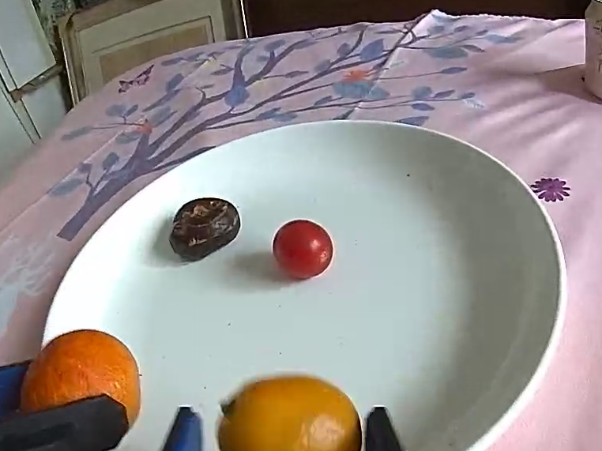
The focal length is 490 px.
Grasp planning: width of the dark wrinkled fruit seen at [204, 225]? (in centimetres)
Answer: I'd say 4.3 cm.
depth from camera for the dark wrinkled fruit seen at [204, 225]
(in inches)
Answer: 10.7 in or so.
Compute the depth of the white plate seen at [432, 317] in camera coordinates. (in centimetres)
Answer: Roughly 21.7 cm from the viewpoint.
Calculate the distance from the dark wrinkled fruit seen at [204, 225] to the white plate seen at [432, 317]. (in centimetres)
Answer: I'd say 13.6 cm.
